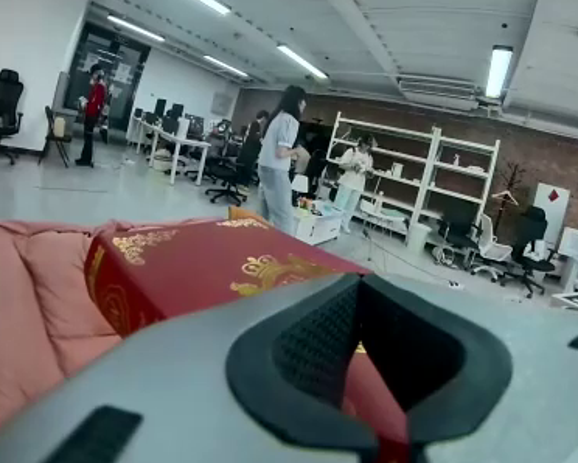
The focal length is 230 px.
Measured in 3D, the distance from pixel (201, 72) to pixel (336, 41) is eleven feet.
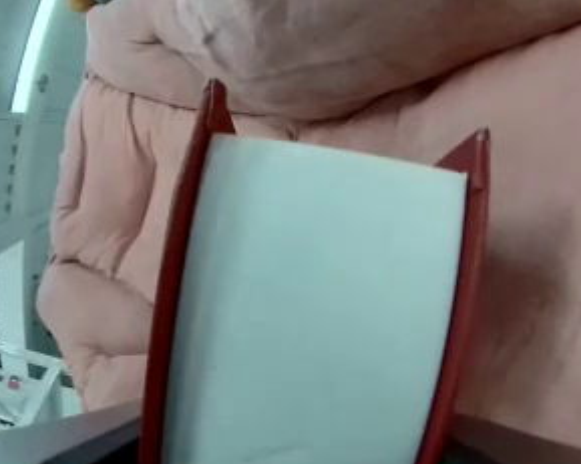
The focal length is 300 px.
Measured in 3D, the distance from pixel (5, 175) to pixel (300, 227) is fourteen feet.
